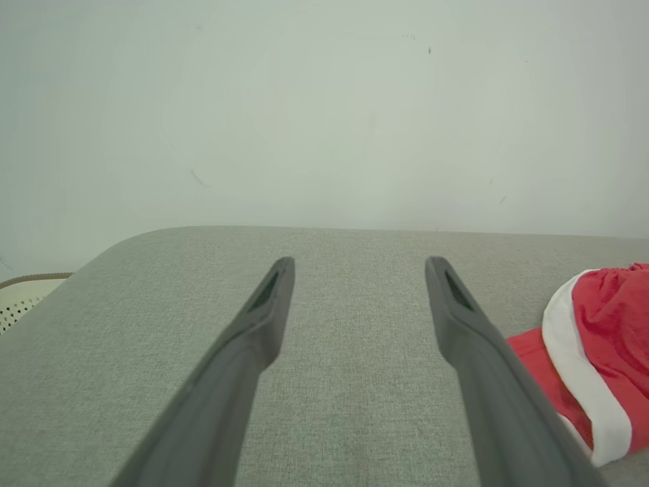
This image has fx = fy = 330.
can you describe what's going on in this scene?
a two-fingered gripper is reaching over a grey-green fabric-like surface with its fingers open and nothing between them. a crumpled red and white cloth lies on the right, and part of a cream container with small holes shows at the left edge. behind it all is a plain pale wall with a few small marks.
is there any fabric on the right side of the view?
yes, there is
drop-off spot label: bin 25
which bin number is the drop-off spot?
bin 25
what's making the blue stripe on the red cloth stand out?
the stripe is white, not blue
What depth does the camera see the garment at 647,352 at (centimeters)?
roughly 20.2 cm
